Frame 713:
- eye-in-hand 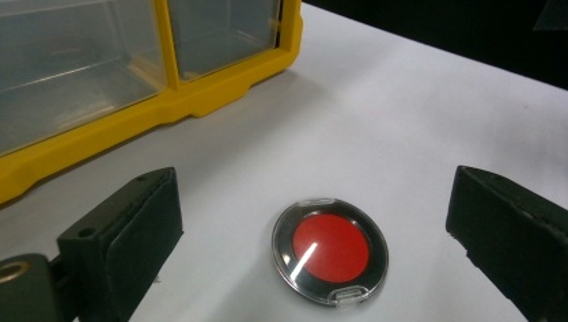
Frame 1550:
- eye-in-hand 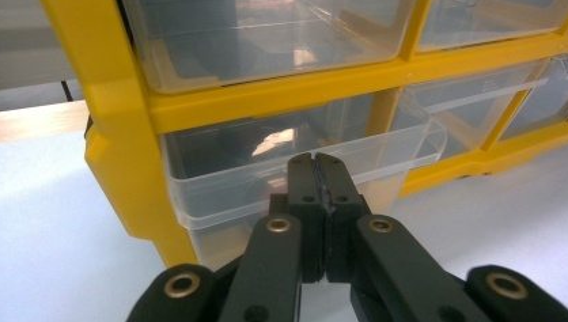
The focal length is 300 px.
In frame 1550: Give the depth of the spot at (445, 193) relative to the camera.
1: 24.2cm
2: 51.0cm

1

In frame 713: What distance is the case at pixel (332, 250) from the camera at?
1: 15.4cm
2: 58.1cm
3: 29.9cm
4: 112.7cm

1

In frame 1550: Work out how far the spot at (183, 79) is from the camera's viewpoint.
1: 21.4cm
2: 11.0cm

2

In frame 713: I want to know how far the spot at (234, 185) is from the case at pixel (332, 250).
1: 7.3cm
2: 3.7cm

1

